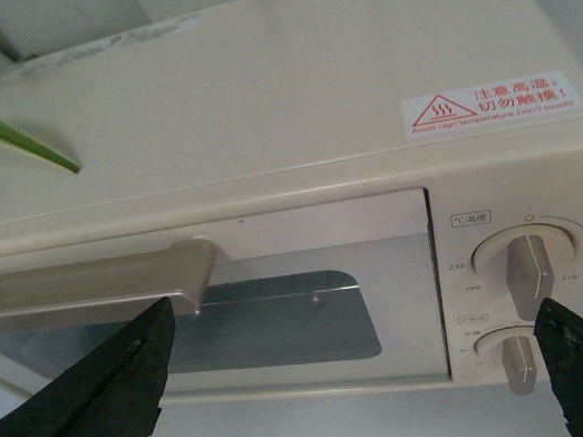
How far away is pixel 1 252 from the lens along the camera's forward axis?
188 mm

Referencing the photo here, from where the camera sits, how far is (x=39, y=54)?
35.5 centimetres

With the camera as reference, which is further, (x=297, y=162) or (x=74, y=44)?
(x=74, y=44)

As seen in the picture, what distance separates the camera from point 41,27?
33.7 centimetres

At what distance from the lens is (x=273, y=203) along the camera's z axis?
15.5cm

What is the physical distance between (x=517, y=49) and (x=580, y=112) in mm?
45

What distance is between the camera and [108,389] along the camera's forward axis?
2.90 inches

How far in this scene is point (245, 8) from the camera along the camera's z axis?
0.29m

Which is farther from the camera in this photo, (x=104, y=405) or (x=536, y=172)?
(x=536, y=172)

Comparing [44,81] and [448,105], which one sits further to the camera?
[44,81]

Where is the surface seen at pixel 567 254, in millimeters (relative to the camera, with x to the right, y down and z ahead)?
(101, 13, 157)

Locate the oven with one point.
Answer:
[320, 83]

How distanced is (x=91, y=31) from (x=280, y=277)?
0.27m

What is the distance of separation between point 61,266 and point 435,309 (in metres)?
0.16

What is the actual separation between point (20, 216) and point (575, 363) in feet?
0.68

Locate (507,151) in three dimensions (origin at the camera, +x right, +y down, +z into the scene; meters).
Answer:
(0.067, -0.021, 0.134)

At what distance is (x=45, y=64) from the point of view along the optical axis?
33.6cm

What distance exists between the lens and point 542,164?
0.13m
